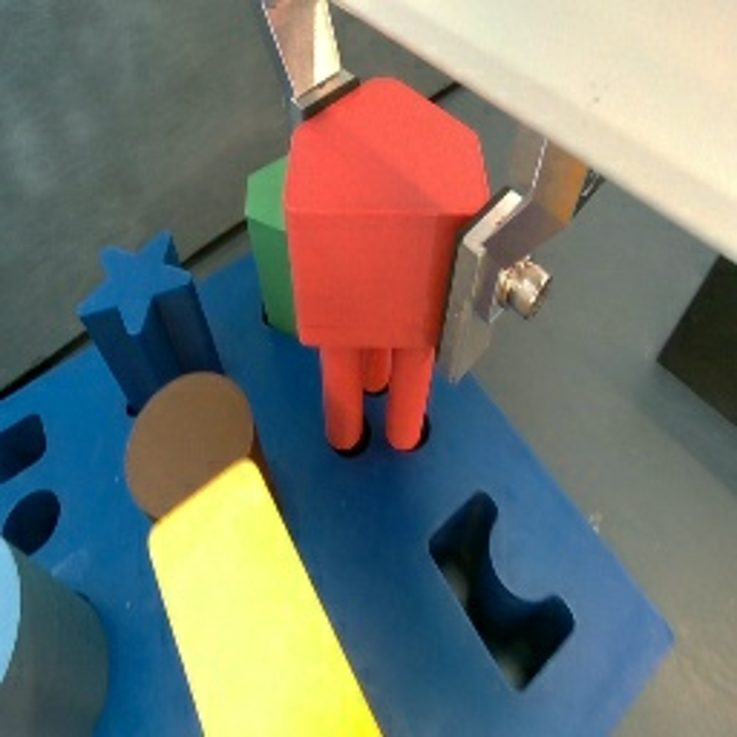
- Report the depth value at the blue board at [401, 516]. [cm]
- The blue board at [401, 516] sits about 18.1 centimeters away.
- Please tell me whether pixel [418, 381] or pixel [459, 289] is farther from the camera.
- Pixel [418, 381], it's more distant.
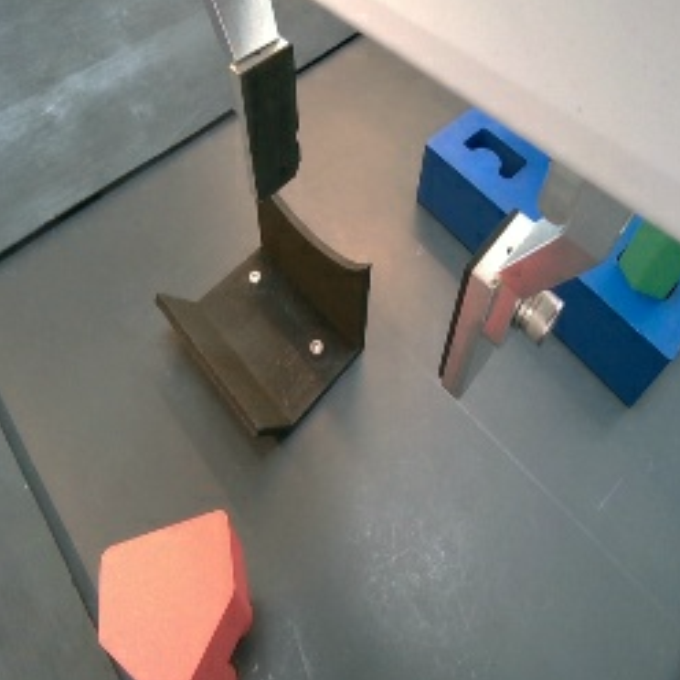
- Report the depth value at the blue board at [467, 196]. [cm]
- The blue board at [467, 196] sits about 36.9 centimeters away.
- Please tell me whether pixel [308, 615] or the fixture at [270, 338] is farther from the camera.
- The fixture at [270, 338], it's more distant.
